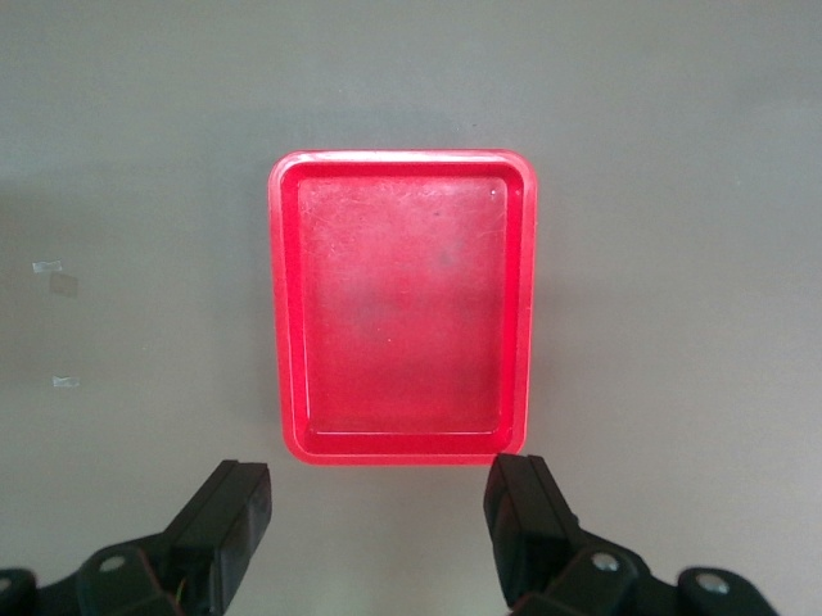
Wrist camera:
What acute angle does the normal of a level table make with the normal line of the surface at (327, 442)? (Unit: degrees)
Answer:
64
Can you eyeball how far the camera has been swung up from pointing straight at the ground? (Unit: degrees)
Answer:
12
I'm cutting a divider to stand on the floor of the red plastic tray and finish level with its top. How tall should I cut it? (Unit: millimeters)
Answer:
27
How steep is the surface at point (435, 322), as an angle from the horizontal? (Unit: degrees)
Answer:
0
